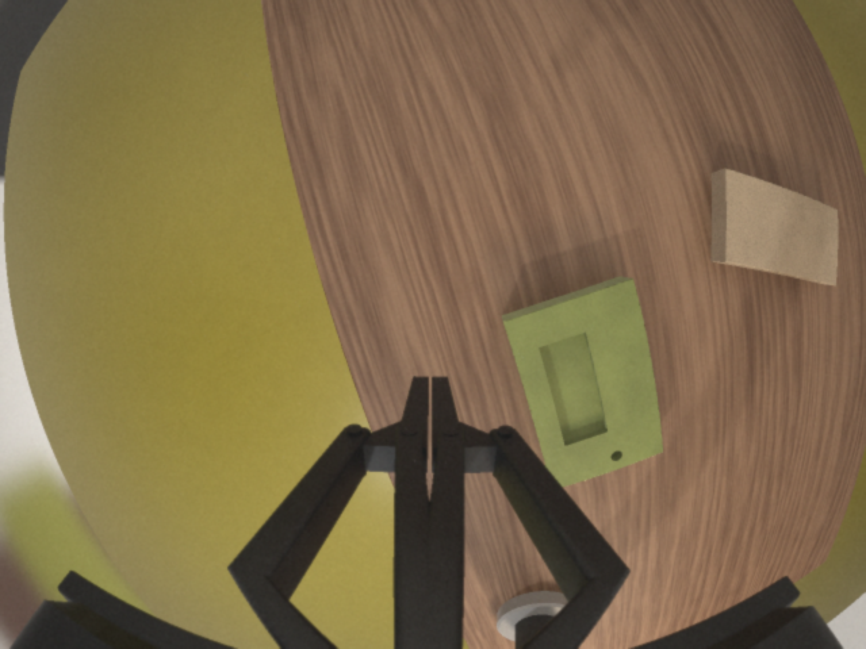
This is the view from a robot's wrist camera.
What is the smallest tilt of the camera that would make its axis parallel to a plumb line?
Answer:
13°.
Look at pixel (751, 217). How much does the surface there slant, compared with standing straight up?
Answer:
90°.
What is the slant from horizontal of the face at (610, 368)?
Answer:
0°.
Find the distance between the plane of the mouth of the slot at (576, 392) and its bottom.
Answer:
0.7 centimeters.
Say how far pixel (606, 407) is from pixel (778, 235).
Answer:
20.5 centimeters.
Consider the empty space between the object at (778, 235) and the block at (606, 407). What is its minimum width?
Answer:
8.3 centimeters.
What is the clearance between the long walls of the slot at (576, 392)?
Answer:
3.4 centimeters.
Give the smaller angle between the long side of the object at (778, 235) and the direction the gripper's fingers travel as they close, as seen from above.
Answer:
2°.
